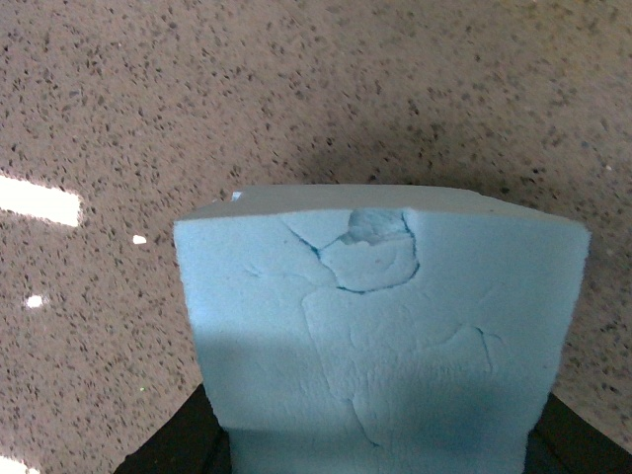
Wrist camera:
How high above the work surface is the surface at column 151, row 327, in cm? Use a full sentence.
Relative to the work surface, the height of the surface at column 151, row 327 is 0.0 cm.
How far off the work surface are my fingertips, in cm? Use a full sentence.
The tool tip's height over the work surface is 4.1 cm.
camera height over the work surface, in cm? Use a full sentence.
The lens's height over the work surface is 13.6 cm.
